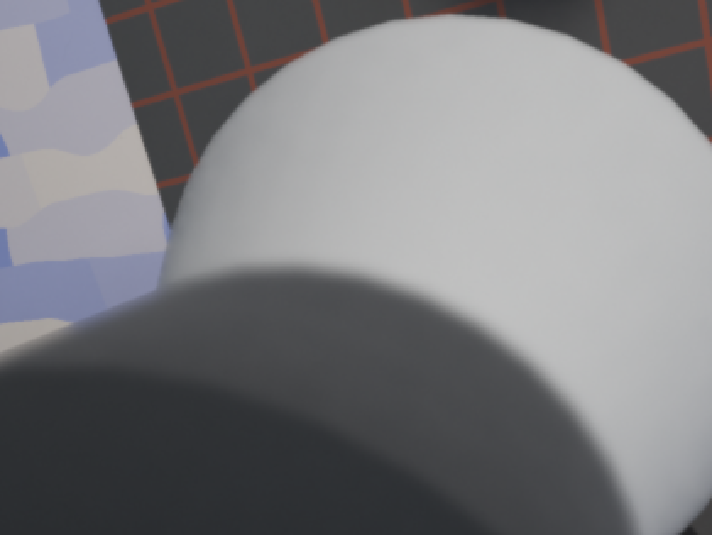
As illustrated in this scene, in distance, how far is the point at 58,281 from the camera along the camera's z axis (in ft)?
0.727

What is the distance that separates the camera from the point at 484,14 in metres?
0.173

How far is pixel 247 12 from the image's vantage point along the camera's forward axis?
7.45 inches

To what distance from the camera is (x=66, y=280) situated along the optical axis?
221 millimetres

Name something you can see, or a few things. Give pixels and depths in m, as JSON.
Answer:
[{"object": "bottle", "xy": [323, 449], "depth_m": 0.016}]

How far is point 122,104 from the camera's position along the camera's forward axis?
0.670 feet

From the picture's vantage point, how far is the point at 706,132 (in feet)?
0.537
